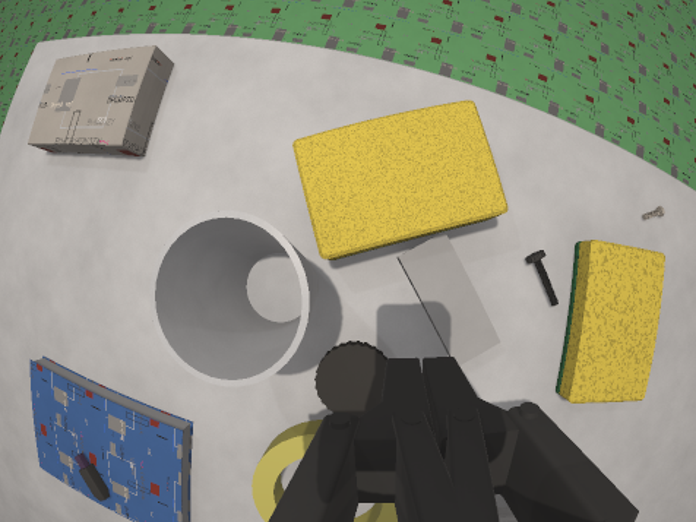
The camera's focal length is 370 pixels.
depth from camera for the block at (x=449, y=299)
Somewhere near 0.222 m.
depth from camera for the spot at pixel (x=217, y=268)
Somewhere near 0.200 m.
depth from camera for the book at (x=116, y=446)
Somewhere near 0.236 m.
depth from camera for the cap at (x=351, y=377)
Somewhere near 0.230 m.
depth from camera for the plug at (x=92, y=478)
Somewhere near 0.226 m.
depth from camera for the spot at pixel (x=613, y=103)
Somewhere near 1.040 m.
